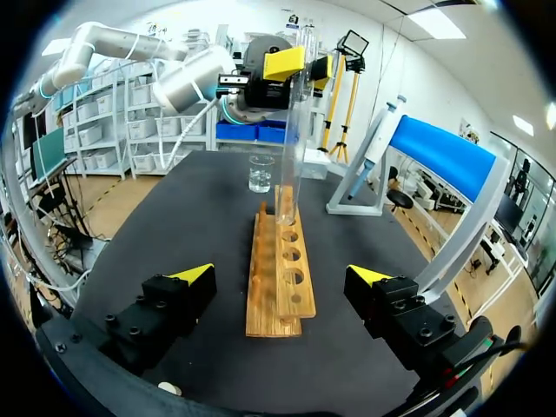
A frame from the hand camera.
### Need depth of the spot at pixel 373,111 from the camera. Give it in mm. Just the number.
2117

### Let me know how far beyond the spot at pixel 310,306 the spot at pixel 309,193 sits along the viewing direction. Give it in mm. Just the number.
362

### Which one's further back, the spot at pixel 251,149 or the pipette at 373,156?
spot at pixel 251,149

